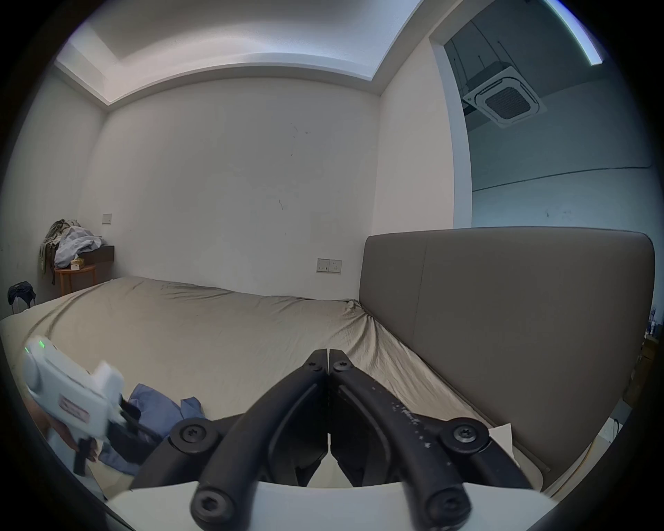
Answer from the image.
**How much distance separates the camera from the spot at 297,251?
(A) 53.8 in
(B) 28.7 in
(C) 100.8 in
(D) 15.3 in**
(A) 53.8 in

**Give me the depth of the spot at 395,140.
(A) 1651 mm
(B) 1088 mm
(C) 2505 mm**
(B) 1088 mm

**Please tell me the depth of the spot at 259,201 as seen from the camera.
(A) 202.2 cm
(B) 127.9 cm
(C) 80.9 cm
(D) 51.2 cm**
(B) 127.9 cm

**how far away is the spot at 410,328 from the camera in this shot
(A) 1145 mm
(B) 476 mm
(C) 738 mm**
(C) 738 mm

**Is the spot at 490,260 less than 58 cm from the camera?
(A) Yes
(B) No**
(A) Yes

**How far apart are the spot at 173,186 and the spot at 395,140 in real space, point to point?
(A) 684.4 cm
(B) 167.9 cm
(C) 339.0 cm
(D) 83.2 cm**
(B) 167.9 cm

